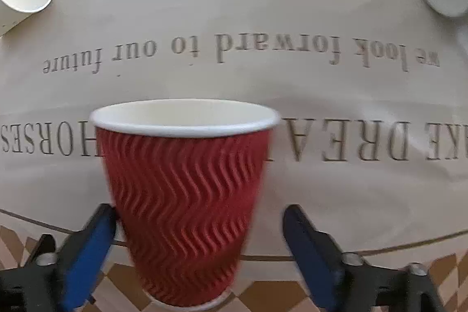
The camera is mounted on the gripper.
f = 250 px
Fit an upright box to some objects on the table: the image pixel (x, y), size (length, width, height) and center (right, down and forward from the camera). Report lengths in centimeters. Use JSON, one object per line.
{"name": "red ripple paper cup", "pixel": [184, 176], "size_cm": [10.8, 9.7, 8.0], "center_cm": [-3.6, 2.1, 13.0]}

